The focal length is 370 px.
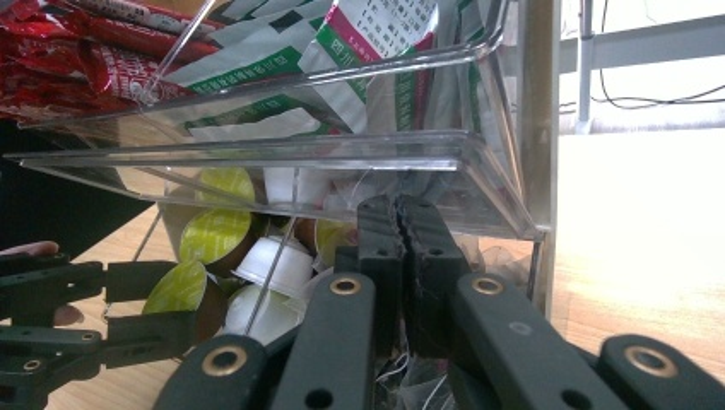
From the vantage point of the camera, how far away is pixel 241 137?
13.7 cm

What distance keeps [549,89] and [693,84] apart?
82.47 inches

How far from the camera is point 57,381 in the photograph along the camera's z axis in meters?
0.15

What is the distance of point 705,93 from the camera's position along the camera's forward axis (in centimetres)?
160.6

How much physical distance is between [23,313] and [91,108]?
119 mm

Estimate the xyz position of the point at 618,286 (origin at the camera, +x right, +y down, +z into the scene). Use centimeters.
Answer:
(17.3, 5.5, 24.9)

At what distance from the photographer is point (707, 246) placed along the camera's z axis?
25.5 centimetres

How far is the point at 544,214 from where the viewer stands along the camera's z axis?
131 millimetres

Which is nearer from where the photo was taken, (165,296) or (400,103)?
(400,103)

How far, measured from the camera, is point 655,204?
0.30 meters

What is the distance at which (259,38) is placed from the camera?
118 mm

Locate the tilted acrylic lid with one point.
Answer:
[282,158]

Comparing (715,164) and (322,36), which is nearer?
(322,36)

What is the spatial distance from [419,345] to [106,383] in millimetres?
338

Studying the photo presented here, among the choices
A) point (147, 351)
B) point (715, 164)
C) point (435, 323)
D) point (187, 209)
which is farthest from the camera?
point (715, 164)

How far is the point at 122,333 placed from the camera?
0.17m

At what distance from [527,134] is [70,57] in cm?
17.4

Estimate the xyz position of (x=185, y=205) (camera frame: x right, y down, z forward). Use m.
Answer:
(-0.133, 0.001, 0.279)
